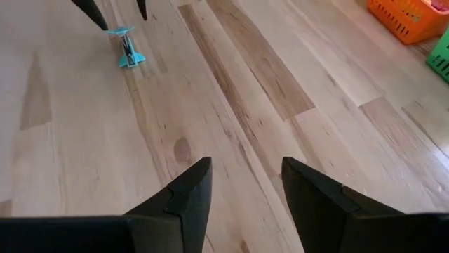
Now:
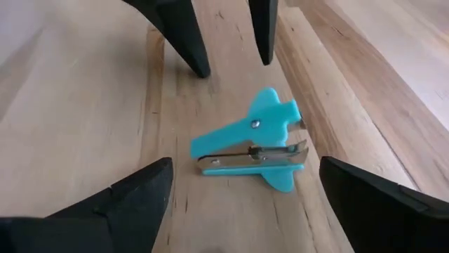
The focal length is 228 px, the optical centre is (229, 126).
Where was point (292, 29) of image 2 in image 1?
[202, 18]
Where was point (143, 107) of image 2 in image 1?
[127, 89]
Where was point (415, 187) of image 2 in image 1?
[266, 95]
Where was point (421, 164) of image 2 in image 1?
[270, 84]
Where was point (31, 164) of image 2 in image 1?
[81, 130]
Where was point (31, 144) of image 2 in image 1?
[76, 122]
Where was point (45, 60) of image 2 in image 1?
[52, 75]
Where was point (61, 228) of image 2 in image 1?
on the gripper
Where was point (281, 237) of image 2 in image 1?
[209, 128]
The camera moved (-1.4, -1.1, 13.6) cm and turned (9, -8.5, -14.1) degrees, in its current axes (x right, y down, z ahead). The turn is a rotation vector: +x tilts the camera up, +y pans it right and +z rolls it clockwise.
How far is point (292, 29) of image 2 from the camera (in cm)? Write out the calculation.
In image 1: (202, 18)
Lens distortion: small
Corrected for the turn = (202, 18) rotated by (-9, 8.5, 14.1) degrees = (258, 60)
Parallax in x = 258 − 292 = -34 px
Pixels from centre = 258 − 229 = 29 px
Depth = (focal length × move right − pixels from centre × move ahead) ÷ parallax = (228 × (-1.4) − 29 × 13.6) ÷ (-34) = (-319.2 − 394.4) ÷ (-34) = -713.6 ÷ (-34) = 21.0 cm
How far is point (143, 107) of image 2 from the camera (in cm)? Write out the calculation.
In image 1: (127, 89)
Lens distortion: small
Corrected for the turn = (127, 89) rotated by (-9, 8.5, 14.1) degrees = (173, 108)
Parallax in x = 173 − 143 = 30 px
Pixels from centre = 173 − 229 = -56 px
Depth = (focal length × move right − pixels from centre × move ahead) ÷ parallax = (228 × (-1.4) − (-56) × 13.6) ÷ 30 = (-319.2 − (-761.6)) ÷ 30 = 442.4 ÷ 30 = 14.7 cm
